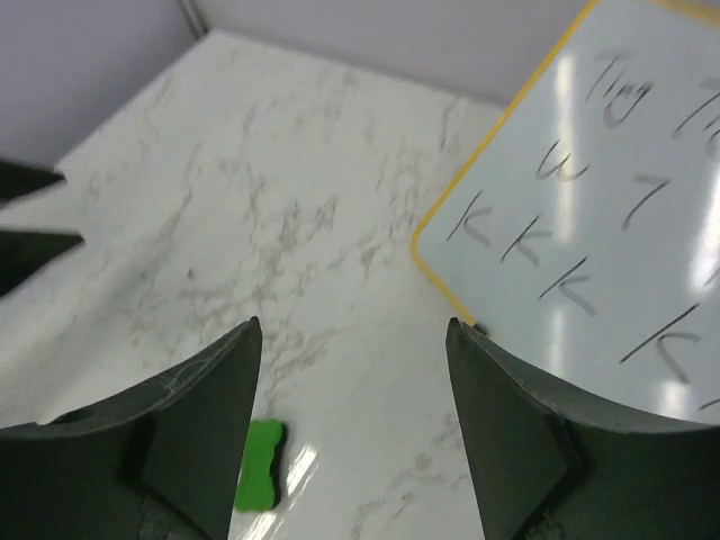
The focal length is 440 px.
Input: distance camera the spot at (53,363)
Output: Around 47.8 cm.
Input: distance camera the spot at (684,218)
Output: Around 29.6 cm.
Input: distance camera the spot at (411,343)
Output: Around 42.1 cm.
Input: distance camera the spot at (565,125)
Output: Around 35.1 cm.
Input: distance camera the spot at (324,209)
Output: Around 52.3 cm.
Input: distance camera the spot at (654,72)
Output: Around 31.2 cm.
